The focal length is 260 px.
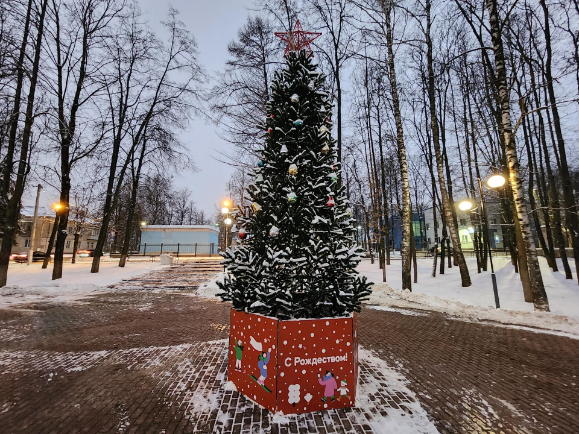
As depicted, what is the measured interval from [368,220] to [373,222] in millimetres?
2806

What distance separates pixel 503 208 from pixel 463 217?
2781 cm

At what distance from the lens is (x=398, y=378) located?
3.50 meters

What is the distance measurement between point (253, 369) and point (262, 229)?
1.66m

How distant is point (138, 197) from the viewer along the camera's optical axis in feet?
91.5

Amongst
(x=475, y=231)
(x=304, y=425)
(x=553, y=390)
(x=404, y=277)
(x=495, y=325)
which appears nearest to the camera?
(x=304, y=425)

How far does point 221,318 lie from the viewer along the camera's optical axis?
6.75m

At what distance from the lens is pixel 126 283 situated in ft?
42.8

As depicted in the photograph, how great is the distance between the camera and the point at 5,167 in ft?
35.1

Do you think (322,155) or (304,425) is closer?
(304,425)

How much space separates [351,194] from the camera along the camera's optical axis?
29.6 m

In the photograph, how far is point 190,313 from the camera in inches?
292

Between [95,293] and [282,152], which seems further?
[95,293]

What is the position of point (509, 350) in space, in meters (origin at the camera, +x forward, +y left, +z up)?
(4.57, -3.91, -2.37)

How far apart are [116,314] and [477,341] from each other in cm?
877

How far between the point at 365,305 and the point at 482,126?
39.0 feet

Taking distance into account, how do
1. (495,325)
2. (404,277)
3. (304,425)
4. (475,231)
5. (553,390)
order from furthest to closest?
(475,231) → (404,277) → (495,325) → (553,390) → (304,425)

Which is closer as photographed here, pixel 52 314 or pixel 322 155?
pixel 322 155

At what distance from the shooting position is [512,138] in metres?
7.81

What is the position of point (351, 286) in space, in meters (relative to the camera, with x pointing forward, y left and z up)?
(3.29, -0.80, -0.89)

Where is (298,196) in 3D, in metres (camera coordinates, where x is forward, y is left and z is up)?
(3.45, -0.12, 0.28)

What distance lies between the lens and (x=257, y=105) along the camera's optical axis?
1179 centimetres

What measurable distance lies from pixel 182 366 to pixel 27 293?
10.9m
